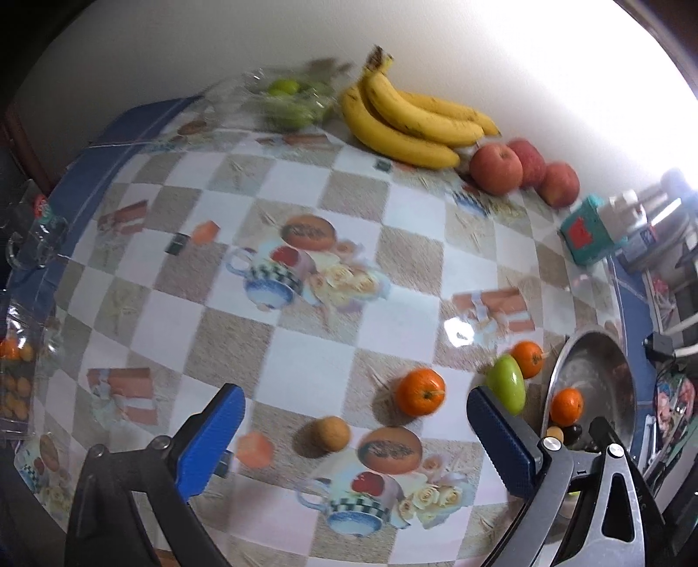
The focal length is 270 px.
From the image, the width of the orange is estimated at 0.038 m.
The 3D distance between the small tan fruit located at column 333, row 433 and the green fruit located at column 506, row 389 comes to 0.137 m.
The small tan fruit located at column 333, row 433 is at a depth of 0.164 m.
